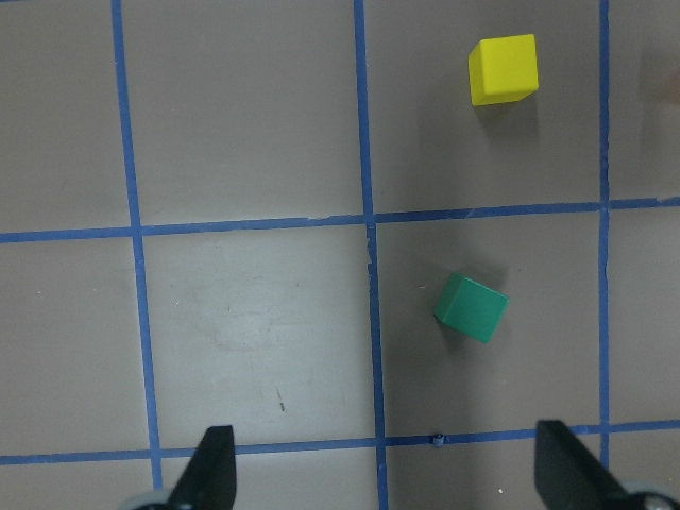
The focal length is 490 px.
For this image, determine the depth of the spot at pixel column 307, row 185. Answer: approx. 0.498 m
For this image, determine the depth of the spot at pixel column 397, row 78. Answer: approx. 0.490 m
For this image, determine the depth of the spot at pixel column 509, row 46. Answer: approx. 0.439 m
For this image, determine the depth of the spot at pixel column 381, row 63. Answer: approx. 0.488 m
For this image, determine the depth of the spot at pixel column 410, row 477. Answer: approx. 0.529 m
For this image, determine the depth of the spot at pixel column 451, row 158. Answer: approx. 0.498 m
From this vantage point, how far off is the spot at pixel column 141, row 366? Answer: approx. 0.514 m
